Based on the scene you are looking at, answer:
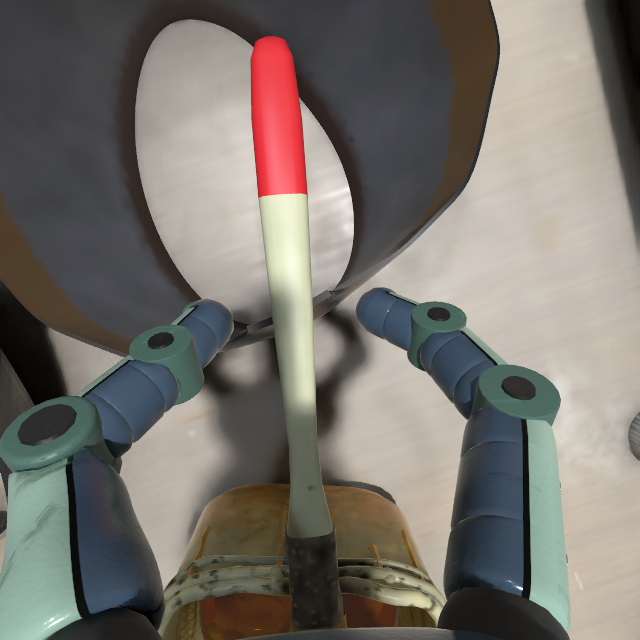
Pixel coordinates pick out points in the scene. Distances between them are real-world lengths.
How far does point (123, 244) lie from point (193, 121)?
6.3 cm

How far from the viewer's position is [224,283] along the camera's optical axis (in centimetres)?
18.7

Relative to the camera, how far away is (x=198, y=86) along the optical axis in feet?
0.57

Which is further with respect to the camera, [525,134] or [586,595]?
[586,595]

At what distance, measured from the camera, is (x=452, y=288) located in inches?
7.57

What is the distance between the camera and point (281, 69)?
0.12 metres

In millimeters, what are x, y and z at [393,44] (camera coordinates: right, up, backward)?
(26, 97, -141)

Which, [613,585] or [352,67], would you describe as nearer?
[352,67]

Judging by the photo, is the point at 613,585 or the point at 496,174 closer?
the point at 496,174

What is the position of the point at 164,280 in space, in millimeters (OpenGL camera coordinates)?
(-69, 17, -177)

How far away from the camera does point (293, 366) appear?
121mm

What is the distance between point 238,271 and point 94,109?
0.08 metres

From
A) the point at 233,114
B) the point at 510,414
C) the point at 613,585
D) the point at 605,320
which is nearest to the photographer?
the point at 510,414

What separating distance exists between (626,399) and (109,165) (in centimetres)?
26.7

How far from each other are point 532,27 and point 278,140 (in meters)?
0.14

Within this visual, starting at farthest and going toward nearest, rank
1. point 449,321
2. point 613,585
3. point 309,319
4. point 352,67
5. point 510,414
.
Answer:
1. point 613,585
2. point 352,67
3. point 309,319
4. point 449,321
5. point 510,414

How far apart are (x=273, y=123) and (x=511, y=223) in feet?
0.41

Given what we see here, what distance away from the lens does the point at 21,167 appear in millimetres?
135

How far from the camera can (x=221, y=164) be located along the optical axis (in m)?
0.18

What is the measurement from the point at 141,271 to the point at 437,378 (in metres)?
0.14

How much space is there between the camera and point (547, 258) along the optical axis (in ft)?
0.63

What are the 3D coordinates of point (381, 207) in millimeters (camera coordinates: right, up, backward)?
(26, 48, -171)

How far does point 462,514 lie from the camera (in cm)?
4.8
